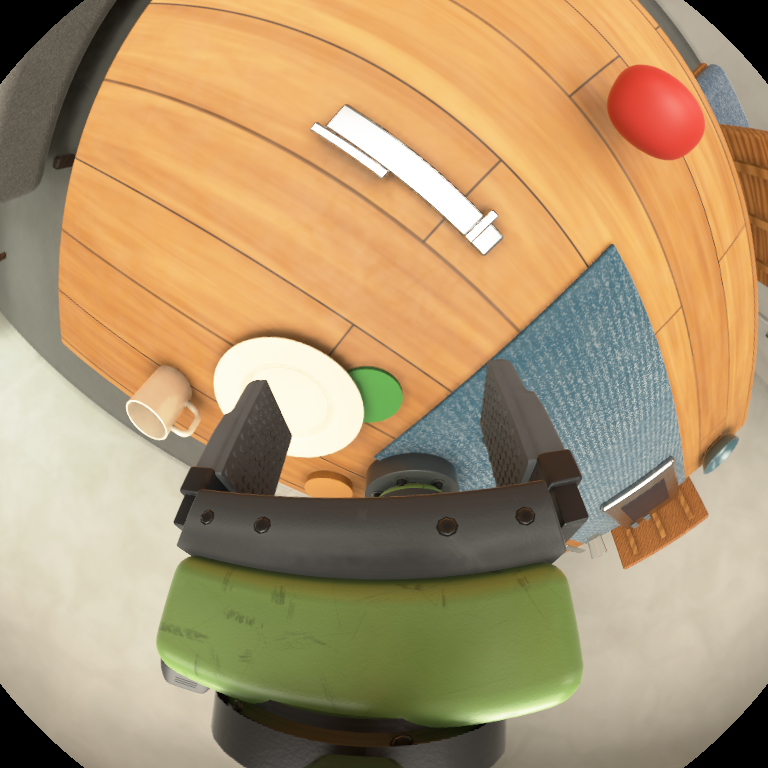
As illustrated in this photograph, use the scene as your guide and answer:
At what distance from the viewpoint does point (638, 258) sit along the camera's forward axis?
266 mm

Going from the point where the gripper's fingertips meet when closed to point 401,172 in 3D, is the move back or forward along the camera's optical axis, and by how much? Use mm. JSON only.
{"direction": "forward", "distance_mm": 105}

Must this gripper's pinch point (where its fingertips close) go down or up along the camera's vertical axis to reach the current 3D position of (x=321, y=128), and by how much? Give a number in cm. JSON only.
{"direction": "up", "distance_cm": 24.4}

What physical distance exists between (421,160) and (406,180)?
0.087ft

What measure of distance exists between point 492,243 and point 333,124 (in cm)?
20.7

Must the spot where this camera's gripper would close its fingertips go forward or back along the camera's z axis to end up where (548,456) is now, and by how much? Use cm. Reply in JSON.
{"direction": "back", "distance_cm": 5.9}

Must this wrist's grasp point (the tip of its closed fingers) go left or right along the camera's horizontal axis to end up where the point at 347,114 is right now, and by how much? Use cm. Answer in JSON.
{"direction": "left", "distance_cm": 3.2}

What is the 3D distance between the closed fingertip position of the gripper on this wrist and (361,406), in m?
0.287

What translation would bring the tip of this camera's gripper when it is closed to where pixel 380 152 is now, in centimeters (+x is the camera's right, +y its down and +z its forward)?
(-0.1, -23.3, 9.2)

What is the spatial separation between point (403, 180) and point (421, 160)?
0.093 feet

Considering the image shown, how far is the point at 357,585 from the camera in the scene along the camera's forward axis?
0.162ft

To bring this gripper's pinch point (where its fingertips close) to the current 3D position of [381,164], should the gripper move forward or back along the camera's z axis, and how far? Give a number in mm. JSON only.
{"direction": "forward", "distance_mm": 89}

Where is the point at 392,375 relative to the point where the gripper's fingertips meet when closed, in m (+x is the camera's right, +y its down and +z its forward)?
(0.014, -0.020, 0.269)

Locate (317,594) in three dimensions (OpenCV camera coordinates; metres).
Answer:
(-0.013, 0.042, 0.047)

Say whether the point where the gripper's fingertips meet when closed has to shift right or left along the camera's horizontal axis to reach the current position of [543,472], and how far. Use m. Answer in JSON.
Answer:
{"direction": "right", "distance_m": 0.046}

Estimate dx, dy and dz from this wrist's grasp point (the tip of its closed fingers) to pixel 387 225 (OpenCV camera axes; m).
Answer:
(0.006, -0.176, 0.149)

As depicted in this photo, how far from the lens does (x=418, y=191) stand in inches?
9.75

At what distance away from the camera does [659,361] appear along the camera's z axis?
13.94 inches

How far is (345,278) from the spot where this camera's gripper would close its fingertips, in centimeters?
23.1

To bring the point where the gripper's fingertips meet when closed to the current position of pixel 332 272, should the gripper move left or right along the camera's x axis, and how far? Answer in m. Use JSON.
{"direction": "left", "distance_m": 0.056}
